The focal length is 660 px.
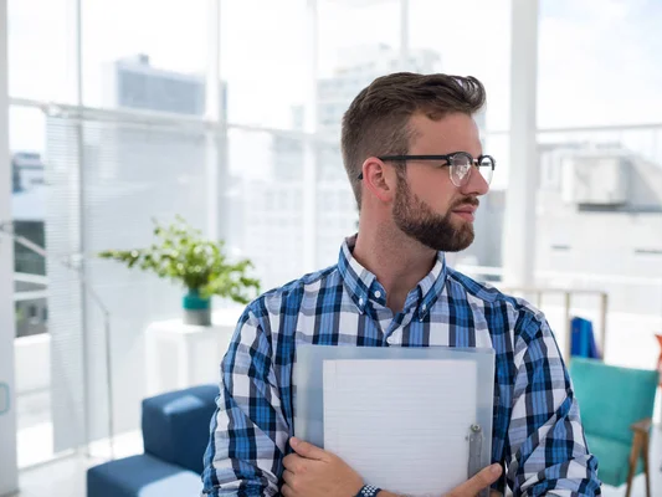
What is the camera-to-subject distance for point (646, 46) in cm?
521

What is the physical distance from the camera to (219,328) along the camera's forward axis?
189 inches

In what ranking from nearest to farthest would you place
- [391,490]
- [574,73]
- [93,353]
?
[391,490], [93,353], [574,73]

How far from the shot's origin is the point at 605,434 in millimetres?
3518

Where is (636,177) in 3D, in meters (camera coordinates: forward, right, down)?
(5.38, 2.50, -0.58)

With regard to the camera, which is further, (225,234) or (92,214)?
(225,234)

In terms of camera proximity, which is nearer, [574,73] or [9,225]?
[9,225]

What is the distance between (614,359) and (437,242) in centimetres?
507

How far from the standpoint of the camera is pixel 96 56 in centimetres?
455

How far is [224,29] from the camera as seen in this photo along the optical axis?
5583mm

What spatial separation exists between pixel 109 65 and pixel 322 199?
275 cm

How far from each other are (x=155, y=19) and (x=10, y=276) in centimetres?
226

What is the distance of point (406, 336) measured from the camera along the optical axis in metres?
1.20

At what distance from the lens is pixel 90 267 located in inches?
180

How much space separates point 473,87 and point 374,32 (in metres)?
5.74

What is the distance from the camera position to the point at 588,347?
201 inches

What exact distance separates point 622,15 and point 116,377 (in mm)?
4839

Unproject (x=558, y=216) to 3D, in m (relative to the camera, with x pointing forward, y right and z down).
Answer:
(5.77, 1.99, -0.28)

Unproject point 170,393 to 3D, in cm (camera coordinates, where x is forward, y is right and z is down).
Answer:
(292, -71, 64)

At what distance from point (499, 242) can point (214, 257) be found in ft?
9.23

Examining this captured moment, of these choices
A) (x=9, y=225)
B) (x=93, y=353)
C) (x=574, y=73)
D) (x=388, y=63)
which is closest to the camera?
(x=9, y=225)

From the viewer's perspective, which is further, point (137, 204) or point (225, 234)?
point (225, 234)

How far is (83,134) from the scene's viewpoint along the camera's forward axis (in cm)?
447
